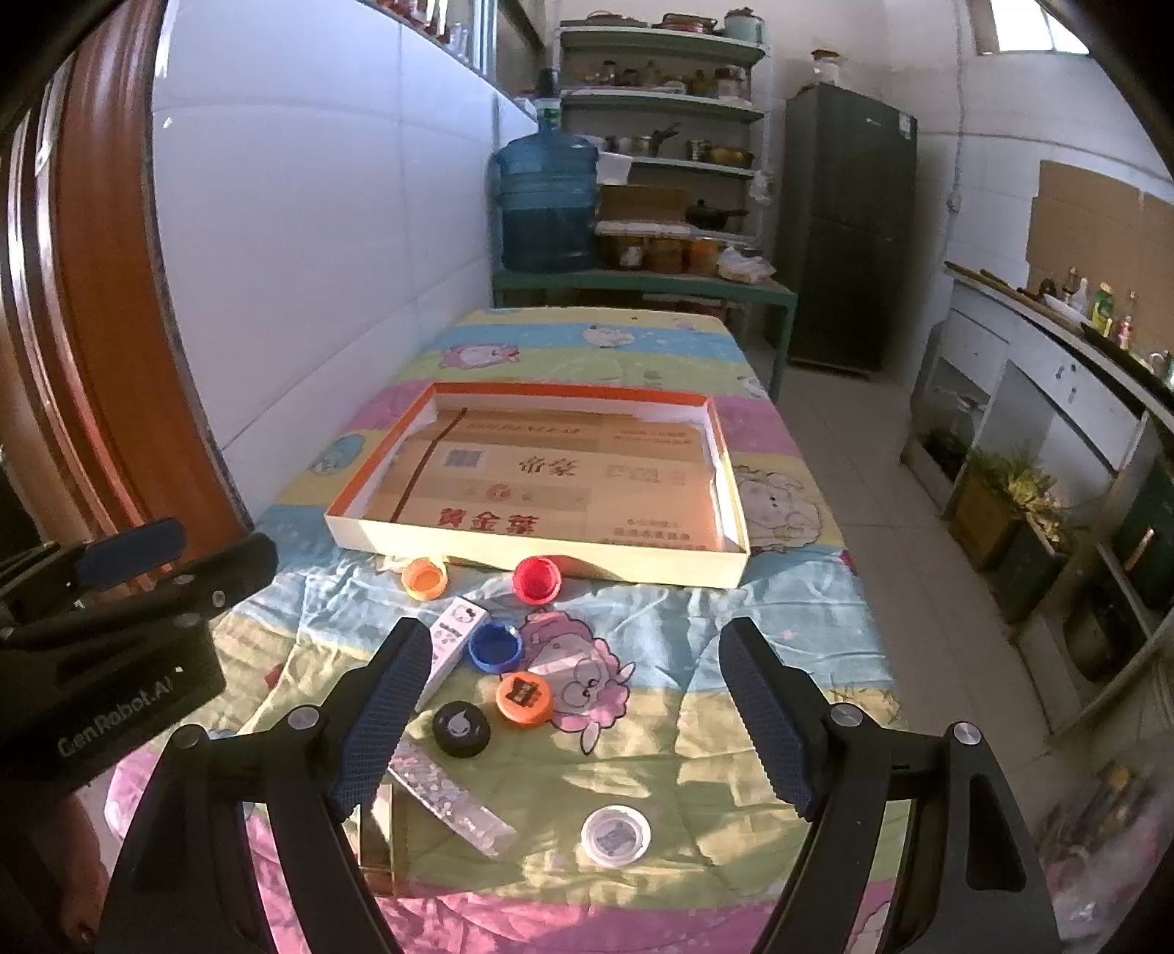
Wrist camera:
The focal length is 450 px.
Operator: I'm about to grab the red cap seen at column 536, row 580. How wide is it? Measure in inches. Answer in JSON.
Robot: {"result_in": 1.3}
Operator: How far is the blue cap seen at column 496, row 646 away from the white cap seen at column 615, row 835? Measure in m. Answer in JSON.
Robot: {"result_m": 0.128}
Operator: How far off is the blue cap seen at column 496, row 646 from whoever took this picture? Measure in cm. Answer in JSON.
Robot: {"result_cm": 25.3}
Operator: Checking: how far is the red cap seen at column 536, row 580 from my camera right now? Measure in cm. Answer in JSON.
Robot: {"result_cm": 28.6}
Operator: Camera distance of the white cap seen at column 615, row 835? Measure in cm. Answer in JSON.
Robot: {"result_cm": 16.9}
